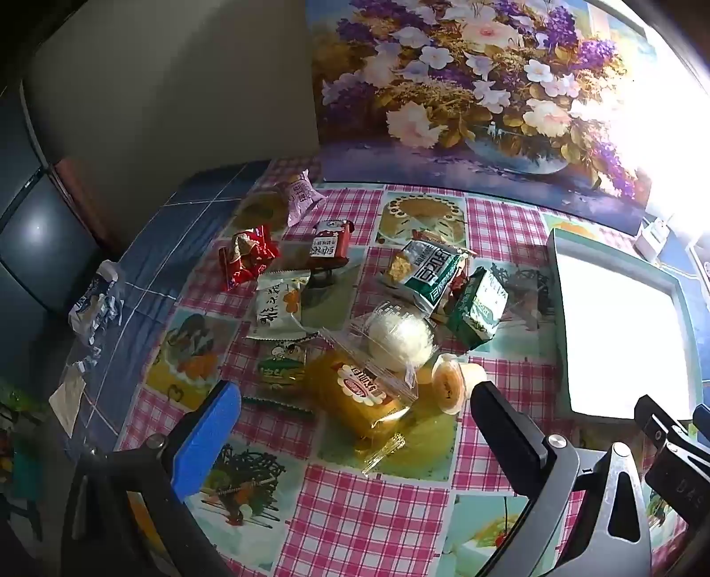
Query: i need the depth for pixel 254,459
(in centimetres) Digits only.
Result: 21.0
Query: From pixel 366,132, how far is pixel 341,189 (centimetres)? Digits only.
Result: 10.3
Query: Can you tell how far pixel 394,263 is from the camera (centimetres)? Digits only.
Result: 24.4
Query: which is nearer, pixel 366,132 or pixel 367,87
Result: pixel 367,87
